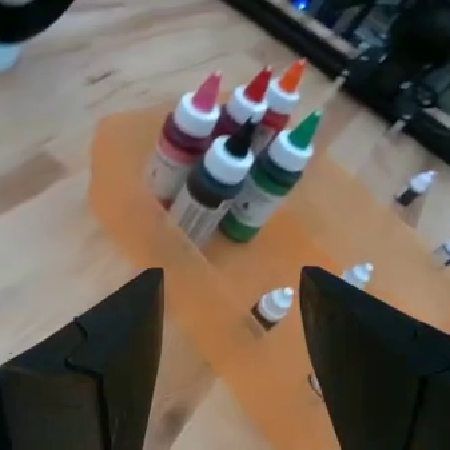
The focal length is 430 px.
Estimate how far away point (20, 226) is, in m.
0.297
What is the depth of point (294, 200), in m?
0.420
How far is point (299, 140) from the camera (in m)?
0.302
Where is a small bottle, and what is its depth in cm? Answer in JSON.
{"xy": [215, 178], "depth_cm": 27.7}
